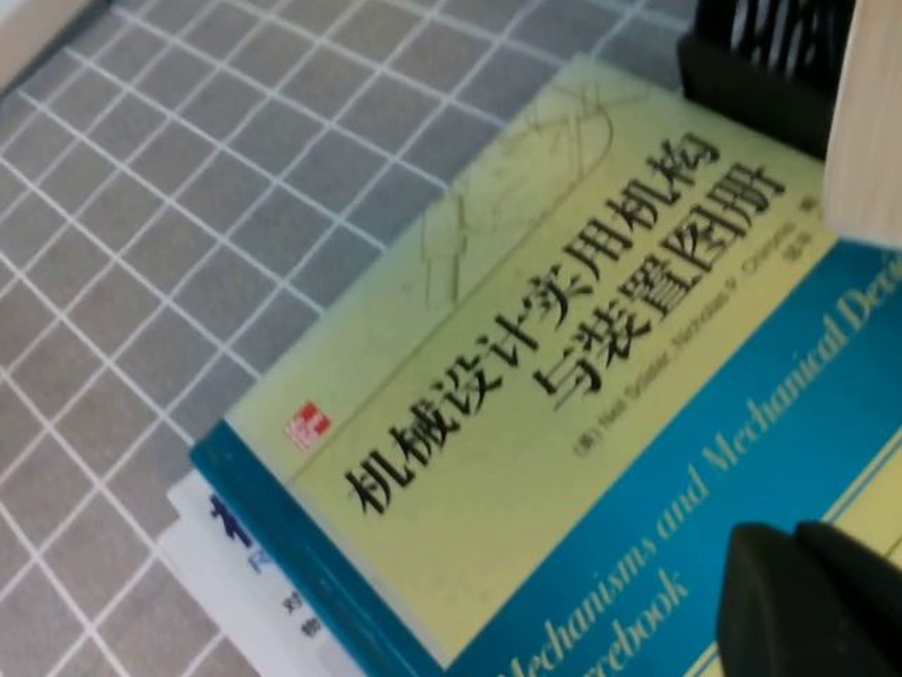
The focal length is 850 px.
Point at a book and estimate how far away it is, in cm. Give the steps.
Position in the image: (233, 578)
Edges: (217, 622), (280, 570)
Size in pixels = √((280 - 217)² + (622 - 570)²) = 82 px
True size ≈ 2.4 cm
Distance = focal length × true size / size in pixels = 850 × 2.4 / 82 = 24.9 cm
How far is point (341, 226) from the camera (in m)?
0.309
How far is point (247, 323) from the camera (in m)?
0.302
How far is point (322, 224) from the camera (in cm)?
31.4
